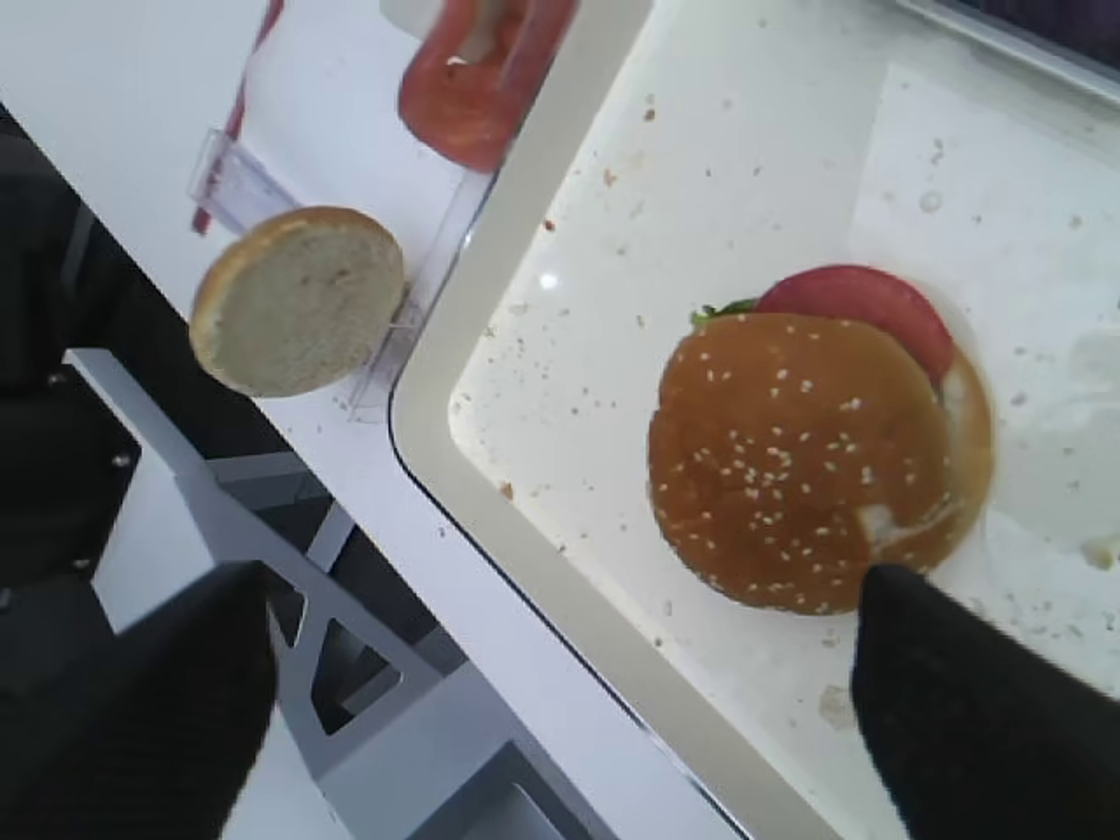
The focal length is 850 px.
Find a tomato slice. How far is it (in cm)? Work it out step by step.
Position in the image: (867, 296)
Edges: (788, 276), (952, 350)
Size in pixels = √((952 - 788)² + (350 - 276)²) = 180 px
Actual size ≈ 4.7 cm
Depth = focal length × actual size / size in pixels = 850 × 4.7 / 180 = 22.2 cm
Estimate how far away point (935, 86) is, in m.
0.243
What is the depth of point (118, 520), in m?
0.448
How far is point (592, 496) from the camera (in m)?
0.314
